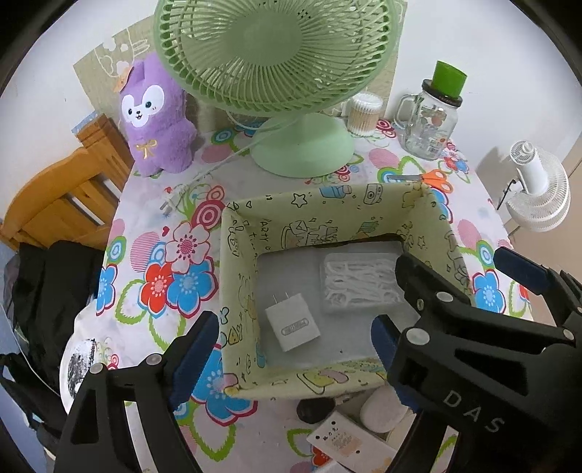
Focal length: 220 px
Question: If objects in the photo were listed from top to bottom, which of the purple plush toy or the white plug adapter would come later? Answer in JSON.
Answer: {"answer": "the white plug adapter"}

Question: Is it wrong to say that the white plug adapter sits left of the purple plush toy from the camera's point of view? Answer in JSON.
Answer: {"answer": "yes"}

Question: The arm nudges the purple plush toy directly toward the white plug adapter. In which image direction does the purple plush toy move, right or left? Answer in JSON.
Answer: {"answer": "right"}

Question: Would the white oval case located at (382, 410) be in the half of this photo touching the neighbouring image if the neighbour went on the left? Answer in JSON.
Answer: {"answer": "no"}

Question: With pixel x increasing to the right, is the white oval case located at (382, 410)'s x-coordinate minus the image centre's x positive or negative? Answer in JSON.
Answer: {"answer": "positive"}

